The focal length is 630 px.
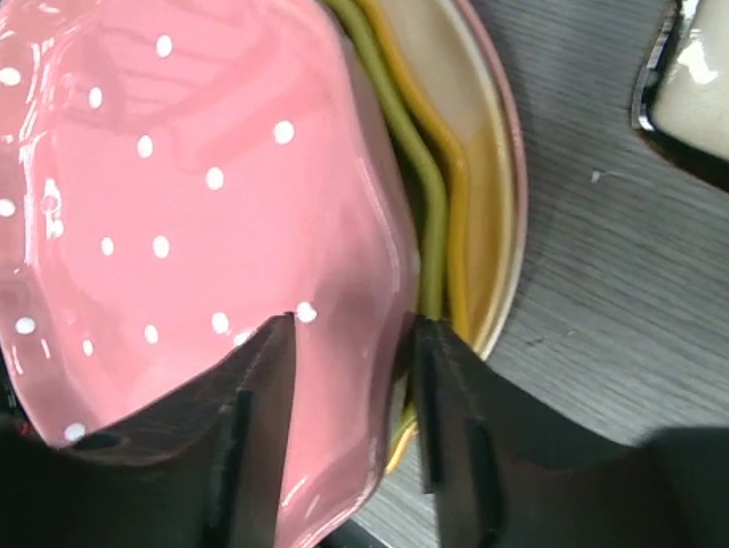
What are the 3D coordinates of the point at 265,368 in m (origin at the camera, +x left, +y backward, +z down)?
(0.018, -0.110, 0.017)

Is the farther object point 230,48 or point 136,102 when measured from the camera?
point 136,102

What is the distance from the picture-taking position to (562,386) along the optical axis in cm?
20.3

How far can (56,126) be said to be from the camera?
8.35 inches

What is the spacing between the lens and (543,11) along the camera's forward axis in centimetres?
17.9

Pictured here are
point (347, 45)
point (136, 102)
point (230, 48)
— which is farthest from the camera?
point (136, 102)

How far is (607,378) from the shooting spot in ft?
0.640

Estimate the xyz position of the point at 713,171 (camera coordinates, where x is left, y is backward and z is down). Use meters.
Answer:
(-0.073, -0.128, -0.021)

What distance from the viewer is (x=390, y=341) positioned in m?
0.142

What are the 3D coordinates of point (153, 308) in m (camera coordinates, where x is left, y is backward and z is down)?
(0.068, -0.201, 0.011)

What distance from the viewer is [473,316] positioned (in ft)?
0.601

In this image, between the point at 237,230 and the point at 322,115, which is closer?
the point at 322,115

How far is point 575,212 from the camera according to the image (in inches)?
7.40

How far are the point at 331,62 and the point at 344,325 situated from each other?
0.200 feet

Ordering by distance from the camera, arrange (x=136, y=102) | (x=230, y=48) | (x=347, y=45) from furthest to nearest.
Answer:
1. (x=136, y=102)
2. (x=230, y=48)
3. (x=347, y=45)

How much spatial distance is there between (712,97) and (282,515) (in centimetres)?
14.2

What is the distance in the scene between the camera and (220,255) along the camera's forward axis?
17.9 centimetres

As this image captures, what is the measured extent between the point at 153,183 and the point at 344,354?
0.274 feet

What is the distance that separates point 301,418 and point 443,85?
10.0 centimetres

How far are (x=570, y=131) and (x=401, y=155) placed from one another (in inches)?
2.30

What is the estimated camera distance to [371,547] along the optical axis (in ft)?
0.882

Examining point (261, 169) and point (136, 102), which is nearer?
point (261, 169)

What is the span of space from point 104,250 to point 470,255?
0.402 feet
